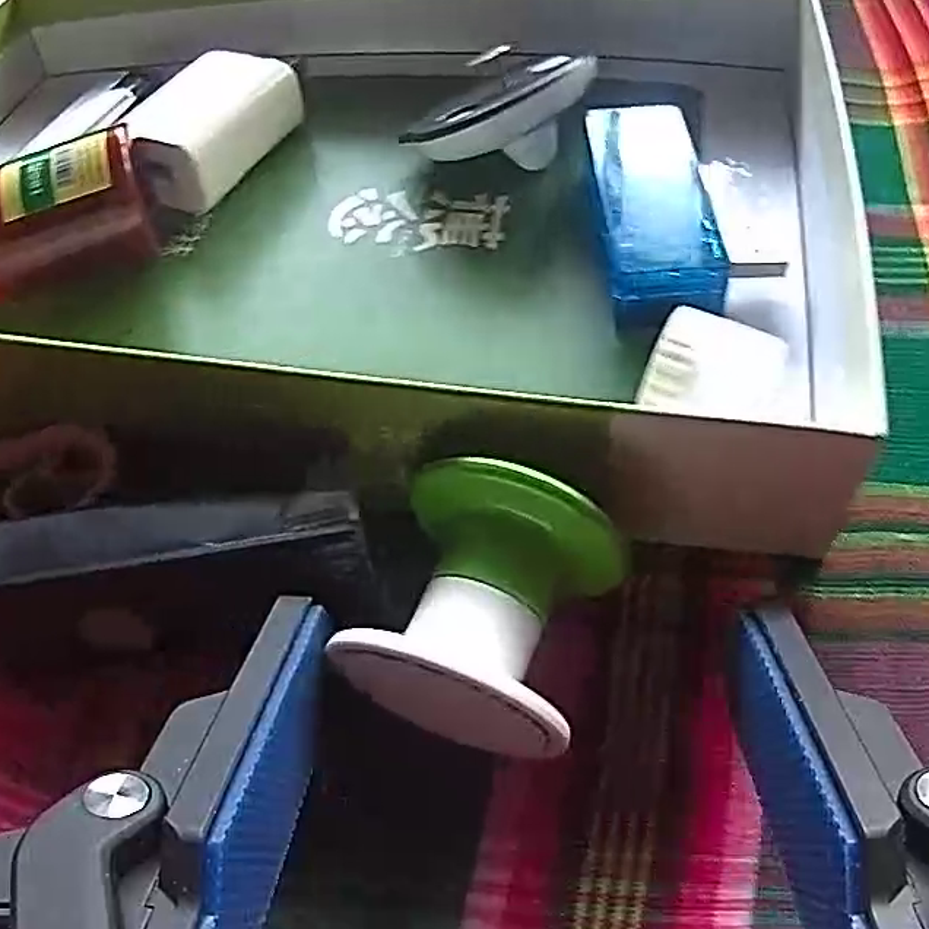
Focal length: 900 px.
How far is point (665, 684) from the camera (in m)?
0.129
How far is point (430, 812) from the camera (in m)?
0.119
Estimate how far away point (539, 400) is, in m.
0.119
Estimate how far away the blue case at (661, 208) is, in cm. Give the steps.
True span ≈ 2.3 cm
Edges: (594, 223), (707, 198)
Span in the image = √((707 − 594)² + (223 − 198)²) = 116 px
Depth = focal length × true span / span in the image = 900 × 2.3 / 116 = 17.8 cm
